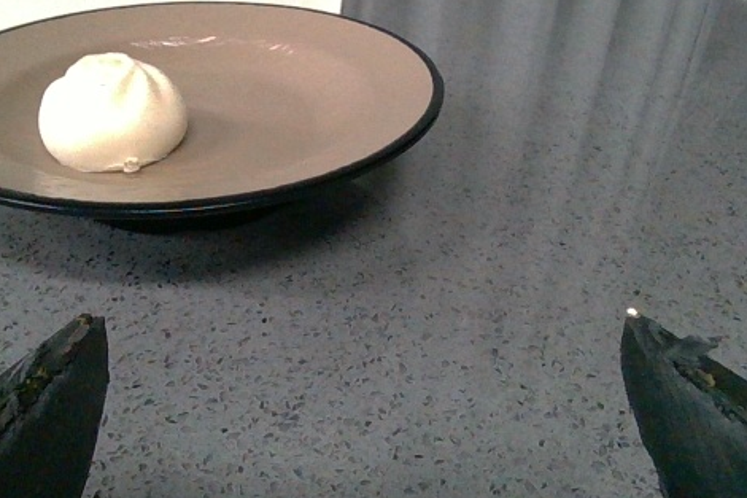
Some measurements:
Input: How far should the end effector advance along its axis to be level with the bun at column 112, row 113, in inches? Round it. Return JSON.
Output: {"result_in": 5}
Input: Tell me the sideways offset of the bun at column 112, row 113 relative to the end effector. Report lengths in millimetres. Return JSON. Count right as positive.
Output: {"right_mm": -77}
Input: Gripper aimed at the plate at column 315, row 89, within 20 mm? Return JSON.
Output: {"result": false}
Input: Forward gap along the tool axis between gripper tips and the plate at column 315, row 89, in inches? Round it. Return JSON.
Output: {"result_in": 8}
